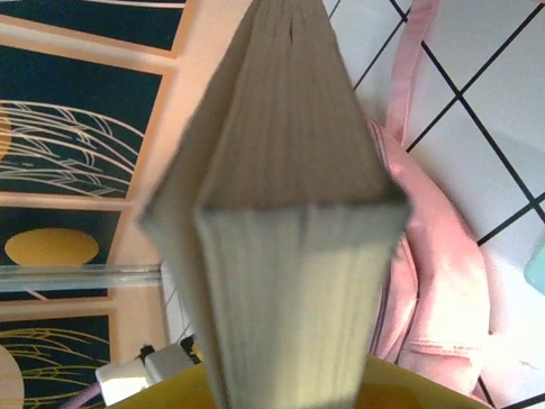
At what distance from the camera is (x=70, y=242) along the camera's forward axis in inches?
37.20

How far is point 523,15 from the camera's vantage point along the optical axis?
0.286 meters

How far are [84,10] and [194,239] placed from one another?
24.09 inches

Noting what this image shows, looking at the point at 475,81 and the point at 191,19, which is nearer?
the point at 475,81

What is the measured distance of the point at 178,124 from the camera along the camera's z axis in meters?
0.742

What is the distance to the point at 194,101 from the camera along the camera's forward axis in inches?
28.02

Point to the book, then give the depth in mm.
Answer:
(280,209), 40 mm

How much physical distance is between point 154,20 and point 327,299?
620 mm

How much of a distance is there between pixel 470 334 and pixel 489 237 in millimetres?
67

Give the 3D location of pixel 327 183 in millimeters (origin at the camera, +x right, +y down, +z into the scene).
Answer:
(5, -2, 43)

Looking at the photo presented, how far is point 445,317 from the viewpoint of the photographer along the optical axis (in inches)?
11.05

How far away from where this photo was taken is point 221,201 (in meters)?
0.041

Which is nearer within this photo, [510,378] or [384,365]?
[384,365]

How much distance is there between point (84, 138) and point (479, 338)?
2.139 ft

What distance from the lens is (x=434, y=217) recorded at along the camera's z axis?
1.017 feet

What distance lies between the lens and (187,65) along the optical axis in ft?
2.145

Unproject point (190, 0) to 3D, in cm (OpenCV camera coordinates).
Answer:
(-10.6, -26.5, 57.4)

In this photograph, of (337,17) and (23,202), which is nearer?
(337,17)
